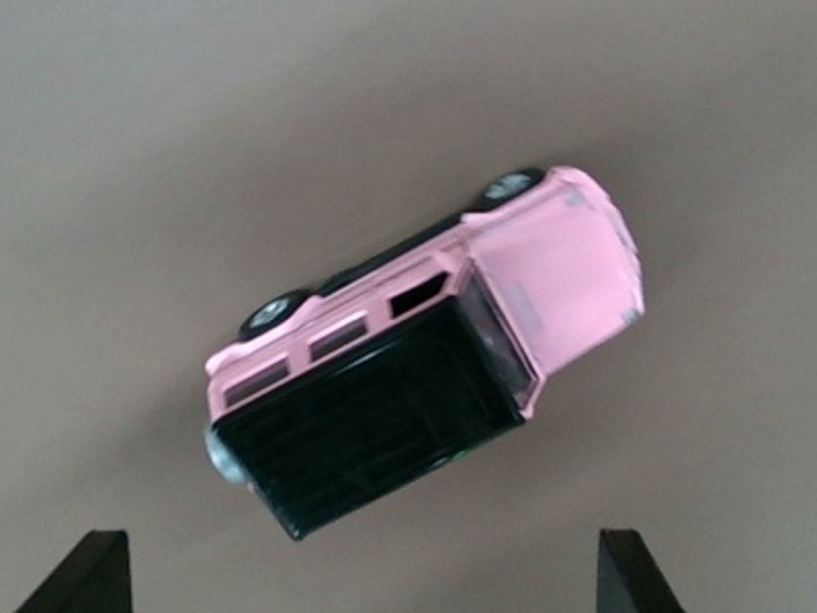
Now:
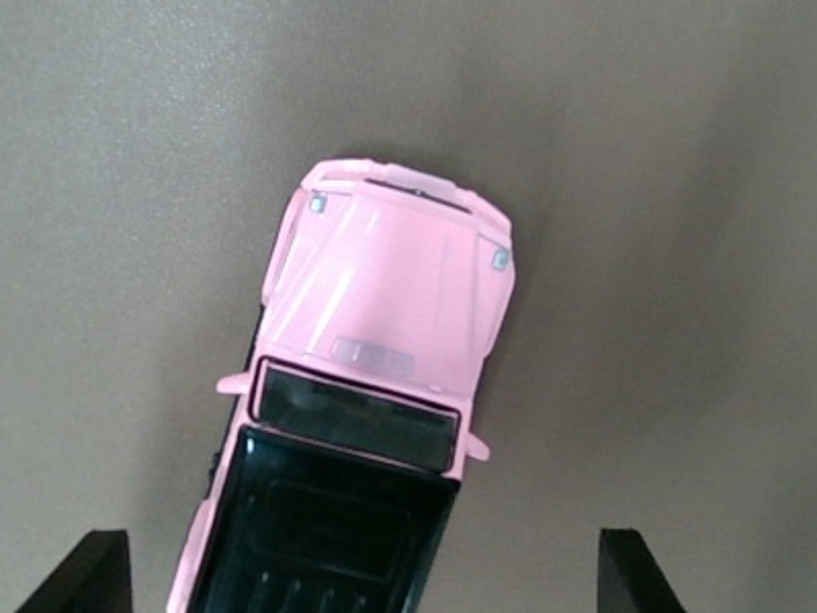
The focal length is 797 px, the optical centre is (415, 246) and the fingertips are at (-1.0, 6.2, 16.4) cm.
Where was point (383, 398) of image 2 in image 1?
[509, 339]
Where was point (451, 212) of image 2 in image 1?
[629, 266]
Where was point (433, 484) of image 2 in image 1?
[507, 411]
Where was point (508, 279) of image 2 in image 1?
[616, 326]
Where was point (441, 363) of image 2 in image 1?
[551, 343]
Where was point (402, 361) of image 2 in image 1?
[535, 325]
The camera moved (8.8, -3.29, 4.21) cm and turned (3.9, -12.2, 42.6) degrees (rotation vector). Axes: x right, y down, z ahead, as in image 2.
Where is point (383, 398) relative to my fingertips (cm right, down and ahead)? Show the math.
Same point in image 1: (509, 339)
Lens distortion: small
Without the rotation = (509, 339) rotated by (-3.9, 12.2, -42.6) degrees = (735, 239)
Shift in x = 735 - 383 = 352 px
Pixels from centre = 735 - 415 = 320 px
Depth = (focal length * move right - pixels from centre * move ahead) / shift = (797 * 8.8 - 320 * 4.21) / 352 = (7013.6 - 1347.2) / 352 = 5666.4 / 352 = 16.1 cm
Right of the camera = (x - centre x) * depth / focal length = (383 - 415) * 16.1 / 797 = -0.6 cm
Down from the camera = (y - centre y) * depth / focal length = (398 - 246) * 16.1 / 797 = 3.1 cm
Offset = (right, down, depth) - fingertips = (-0.6, 3.1, 16.1) - (-1.0, 6.2, 16.4) = (0.4, -3.1, -0.3) cm
Between the fingers? no
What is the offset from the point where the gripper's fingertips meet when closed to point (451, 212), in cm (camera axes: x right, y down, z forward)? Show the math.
Same point in image 1: (629, 266)
Lens distortion: small
Without the rotation = (629, 266) rotated by (-3.9, 12.2, -42.6) degrees = (780, 94)
Shift in x = 780 - 451 = 329 px
Pixels from centre = 780 - 415 = 365 px
Depth = (focal length * move right - pixels from centre * move ahead) / shift = (797 * 8.8 - 365 * 4.21) / 329 = (7013.6 - 1536.65) / 329 = 5476.95 / 329 = 16.6 cm
Right of the camera = (x - centre x) * depth / focal length = (451 - 415) * 16.6 / 797 = 0.7 cm
Down from the camera = (y - centre y) * depth / focal length = (212 - 246) * 16.6 / 797 = -0.7 cm
Offset = (right, down, depth) - fingertips = (0.7, -0.7, 16.6) - (-1.0, 6.2, 16.4) = (1.7, -6.9, 0.2) cm
Between the fingers? no
